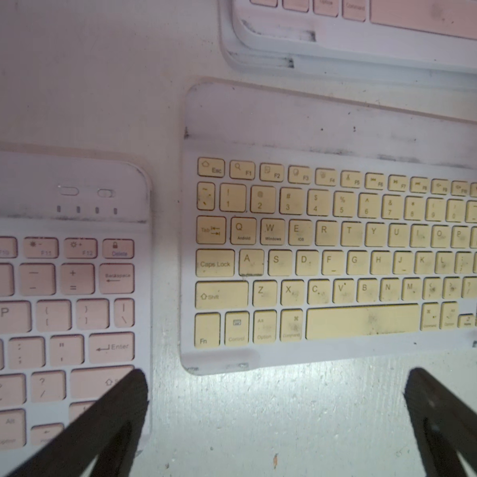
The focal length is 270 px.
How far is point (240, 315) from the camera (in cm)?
15.5
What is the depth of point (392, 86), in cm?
16.8
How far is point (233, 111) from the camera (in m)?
0.15
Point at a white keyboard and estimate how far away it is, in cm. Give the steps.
Pixel: (347, 254)
Edges: (343, 357), (361, 107)
Apparent size = √((361 - 343)² + (357 - 107)²) = 251 px
True size ≈ 14.9 cm
Depth = focal length · true size / apparent size = 270 · 14.9 / 251 = 16.0 cm
